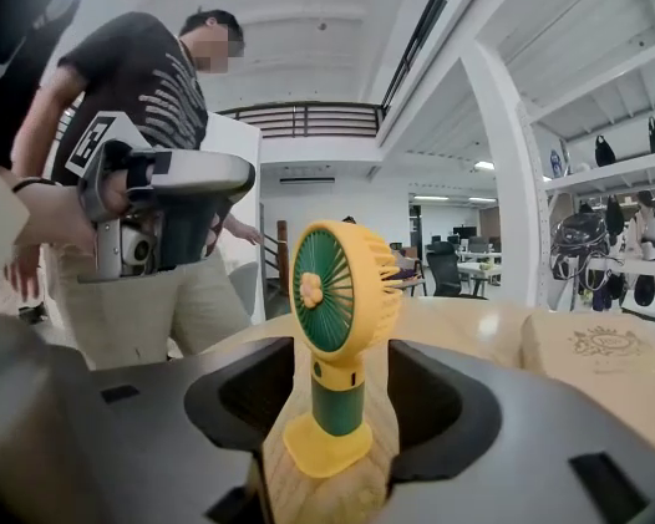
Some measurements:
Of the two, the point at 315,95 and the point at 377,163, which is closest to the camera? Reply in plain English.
The point at 377,163 is nearer the lens.
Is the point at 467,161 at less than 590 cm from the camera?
Yes.
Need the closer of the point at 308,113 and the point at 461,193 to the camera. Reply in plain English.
The point at 308,113.
